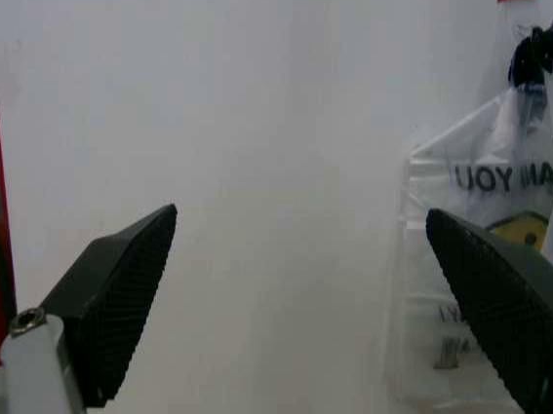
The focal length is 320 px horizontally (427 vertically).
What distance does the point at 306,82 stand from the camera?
1.612 feet

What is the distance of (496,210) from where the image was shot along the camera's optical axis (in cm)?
43.7

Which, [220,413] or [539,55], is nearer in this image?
[539,55]

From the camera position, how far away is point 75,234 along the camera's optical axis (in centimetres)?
55.0

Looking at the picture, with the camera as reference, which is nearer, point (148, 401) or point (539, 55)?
point (539, 55)

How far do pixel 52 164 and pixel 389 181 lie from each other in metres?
0.566

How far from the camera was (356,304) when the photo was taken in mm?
522

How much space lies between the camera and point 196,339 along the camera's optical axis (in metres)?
0.560

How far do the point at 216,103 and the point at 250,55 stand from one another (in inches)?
3.07

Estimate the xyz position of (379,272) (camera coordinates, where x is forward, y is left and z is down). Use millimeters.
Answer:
(511, -168, 80)

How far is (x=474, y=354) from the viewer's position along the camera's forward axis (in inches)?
17.86

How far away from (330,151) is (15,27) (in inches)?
21.07

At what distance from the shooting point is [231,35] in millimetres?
490

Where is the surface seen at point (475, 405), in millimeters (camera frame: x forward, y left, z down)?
(466, -299, 224)

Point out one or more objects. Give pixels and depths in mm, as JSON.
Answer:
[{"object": "wall", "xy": [277, 126], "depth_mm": 503}]

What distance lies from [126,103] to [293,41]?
28.0cm

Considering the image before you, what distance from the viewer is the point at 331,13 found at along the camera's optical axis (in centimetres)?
47.6
